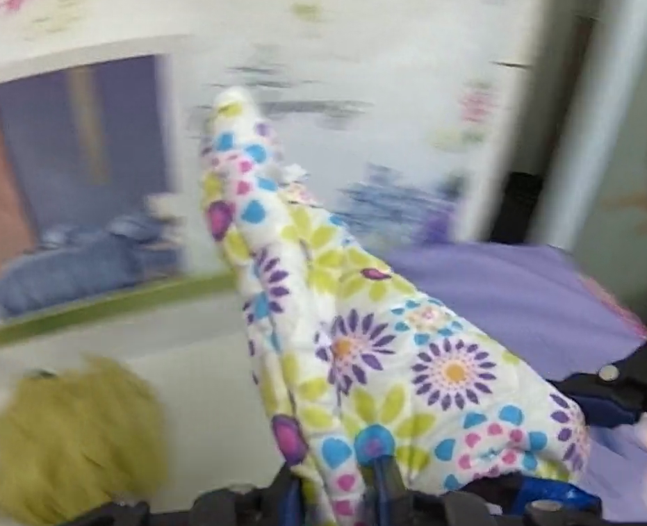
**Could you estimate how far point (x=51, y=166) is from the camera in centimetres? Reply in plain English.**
It's 32.3 cm away.

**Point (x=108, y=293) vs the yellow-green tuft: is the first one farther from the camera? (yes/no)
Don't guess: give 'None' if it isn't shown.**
Yes.

